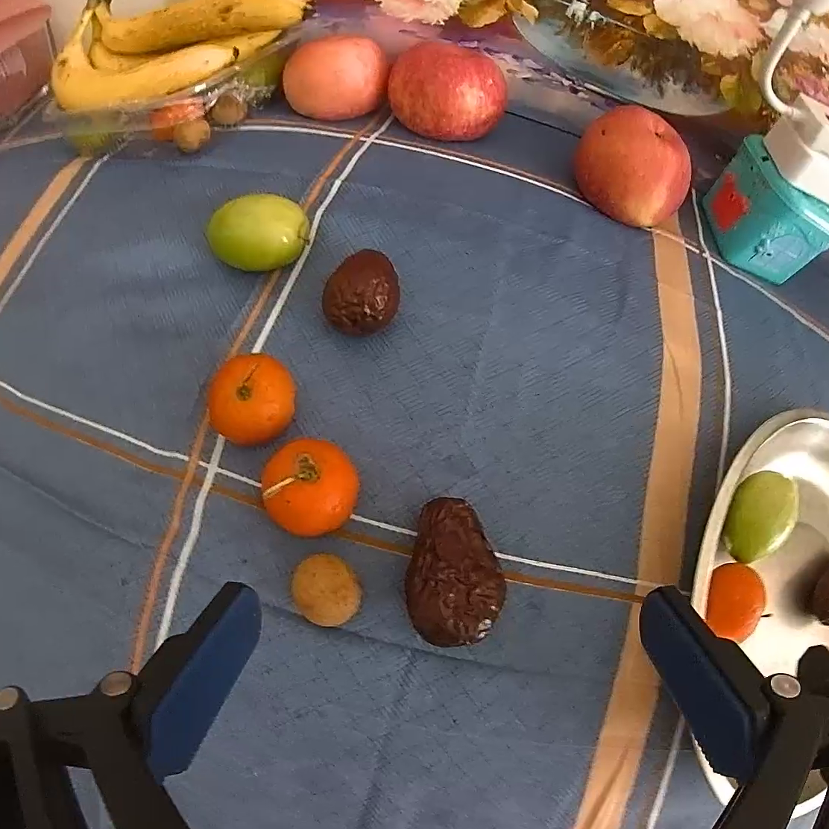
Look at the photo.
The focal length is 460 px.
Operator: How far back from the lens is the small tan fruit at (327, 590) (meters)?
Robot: 0.147
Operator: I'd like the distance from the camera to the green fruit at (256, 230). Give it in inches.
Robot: 6.9
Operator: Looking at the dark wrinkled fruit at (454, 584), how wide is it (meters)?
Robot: 0.034
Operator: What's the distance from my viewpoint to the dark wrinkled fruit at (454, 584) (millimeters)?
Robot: 147
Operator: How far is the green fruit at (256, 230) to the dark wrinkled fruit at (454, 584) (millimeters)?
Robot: 170
